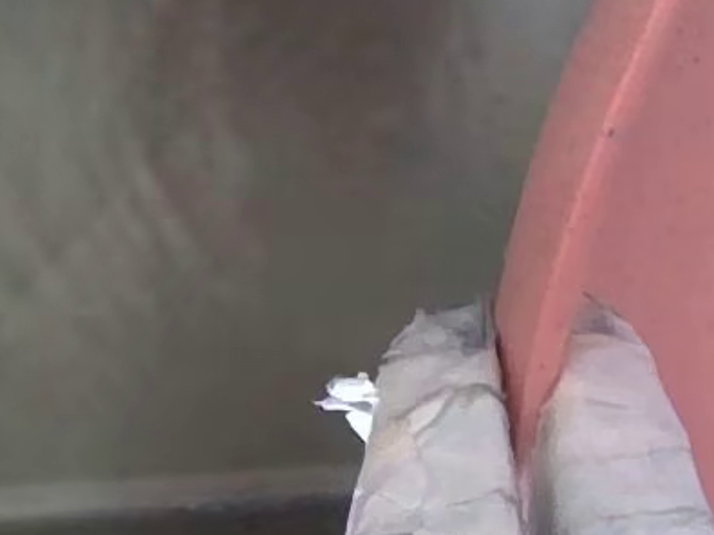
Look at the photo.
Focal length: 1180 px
i need the depth for pixel (x=322, y=111)
Answer:
~39.8 cm
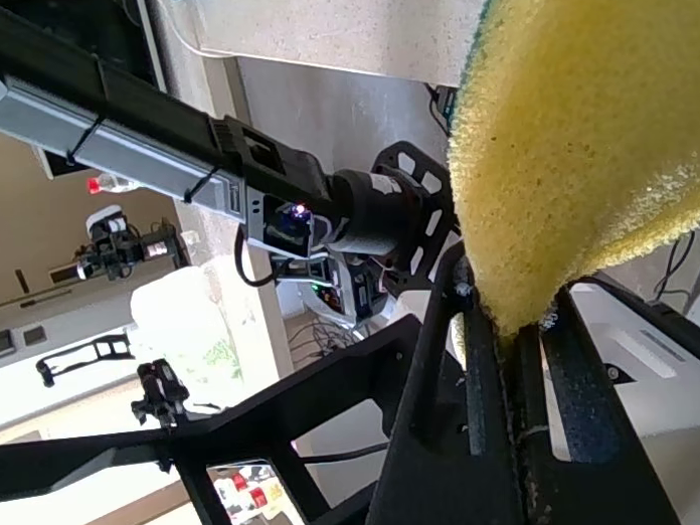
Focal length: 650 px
i need the depth for pixel (x=26, y=372)
Answer:
~319.9 cm
